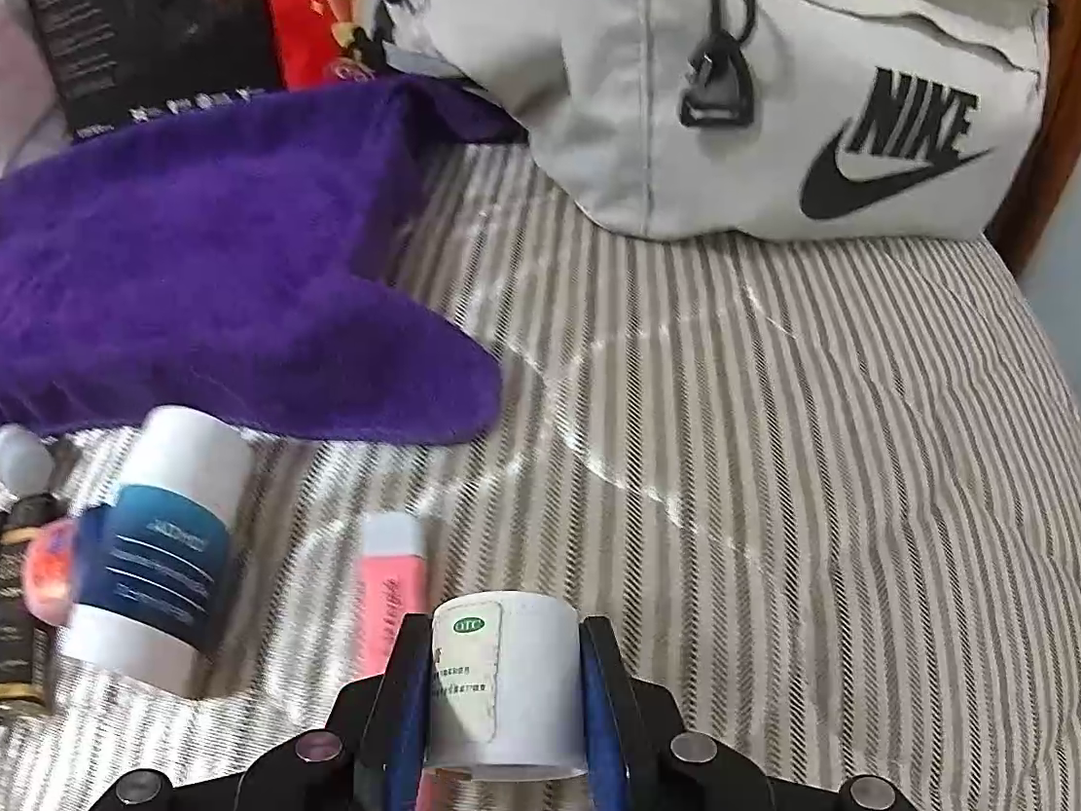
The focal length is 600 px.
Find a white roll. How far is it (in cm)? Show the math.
Location: (507, 650)
Endpoints: (432, 685), (581, 685)
Apparent size = 581 - 432 = 149 px
True size ≈ 2.5 cm
Depth = focal length · true size / apparent size = 600 · 2.5 / 149 = 10.1 cm
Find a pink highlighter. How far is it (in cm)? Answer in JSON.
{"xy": [394, 593], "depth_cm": 14.4}
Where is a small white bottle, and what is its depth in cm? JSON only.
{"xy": [140, 619], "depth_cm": 12.0}
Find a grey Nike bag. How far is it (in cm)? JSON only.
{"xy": [702, 57], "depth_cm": 16.2}
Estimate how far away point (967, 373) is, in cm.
20.4
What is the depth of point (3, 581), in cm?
14.5
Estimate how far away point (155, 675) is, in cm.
12.0
